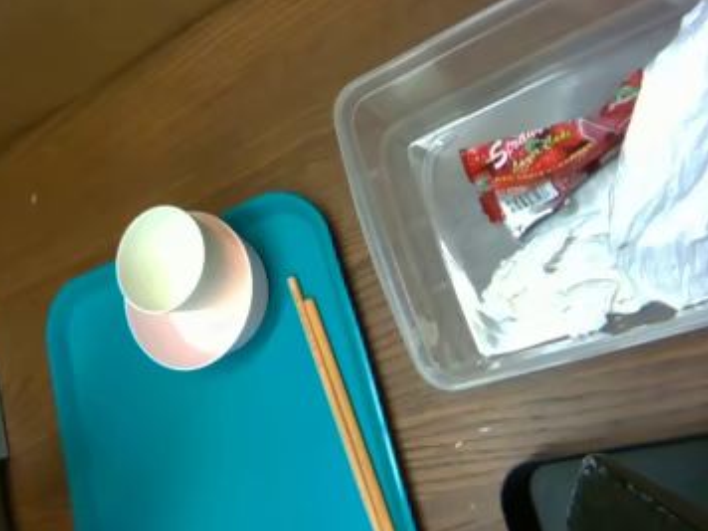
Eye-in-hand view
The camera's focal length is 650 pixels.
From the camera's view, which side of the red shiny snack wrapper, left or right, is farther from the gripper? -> right
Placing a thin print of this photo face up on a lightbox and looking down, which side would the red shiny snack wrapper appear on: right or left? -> right
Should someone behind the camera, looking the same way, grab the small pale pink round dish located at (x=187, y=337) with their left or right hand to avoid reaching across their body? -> left
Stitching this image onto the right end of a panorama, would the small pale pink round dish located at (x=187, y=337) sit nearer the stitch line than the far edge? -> yes
